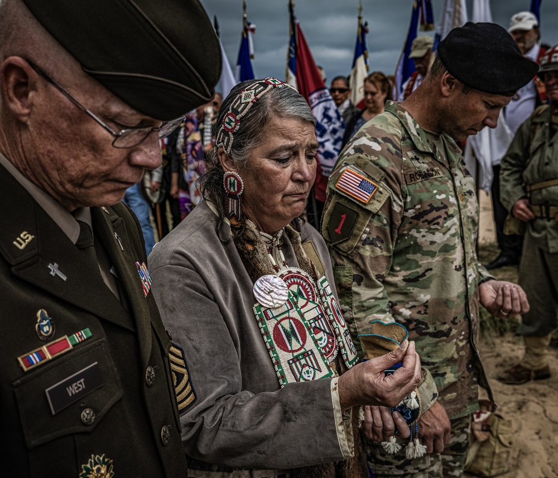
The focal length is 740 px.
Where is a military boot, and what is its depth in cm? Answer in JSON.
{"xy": [523, 375], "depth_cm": 306.8}
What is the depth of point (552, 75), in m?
2.828
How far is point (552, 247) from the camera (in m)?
2.917
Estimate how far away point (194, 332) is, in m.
1.387
